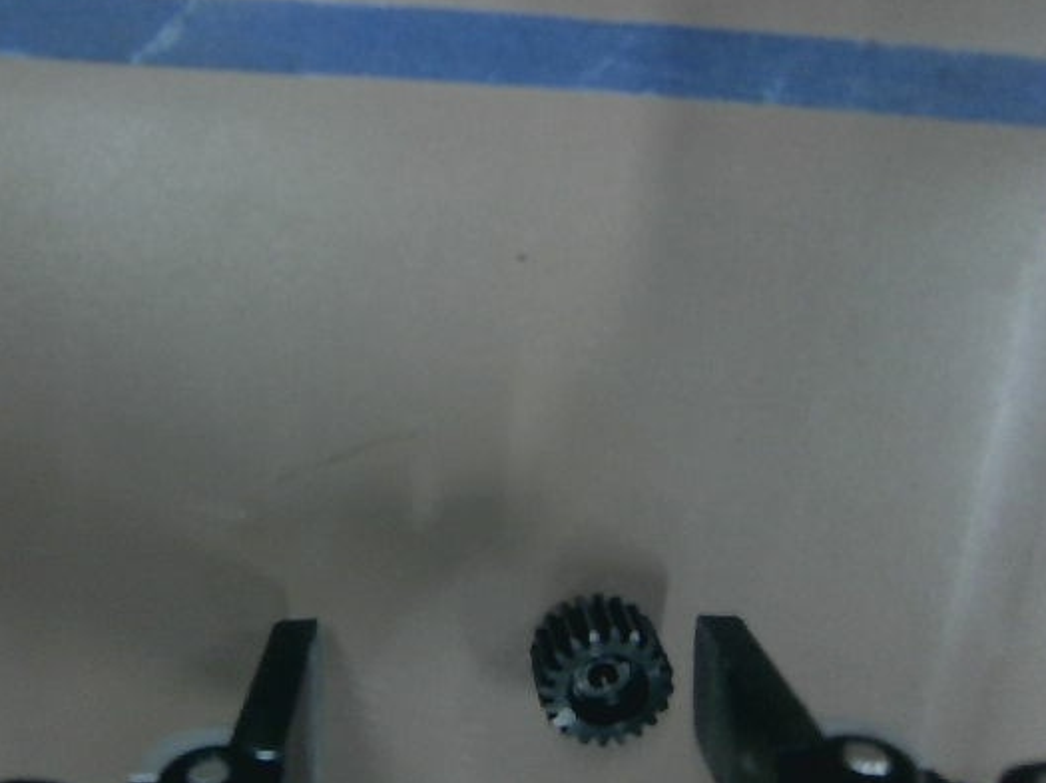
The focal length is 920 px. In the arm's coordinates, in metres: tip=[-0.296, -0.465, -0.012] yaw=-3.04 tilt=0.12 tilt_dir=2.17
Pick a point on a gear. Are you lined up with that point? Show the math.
Gear: at (602, 666)
Spot straight below the gripper: (505, 661)
Error right in the picture ≈ 0.015 m
Error up in the picture ≈ 0.005 m
Picture right, in the arm's axes = (cos(yaw), sin(yaw)) = (cos(-3.04), sin(-3.04)) = (-0.995, -0.101)
Picture up, in the arm's axes = (-sin(yaw), cos(yaw)) = (0.101, -0.995)
Move = error right × picture right + error up × picture up = 0.015 × (-0.995, -0.101) + 0.005 × (0.101, -0.995) = (-0.014, -0.006) m
New position = tip + move = (-0.296, -0.465) + (-0.014, -0.006) = (-0.310, -0.471) m
Length of the move = √((-0.014)² + (-0.006)²) = 0.015 m
Lined up (within 0.02 m)? 0.015 < 0.02, so yes
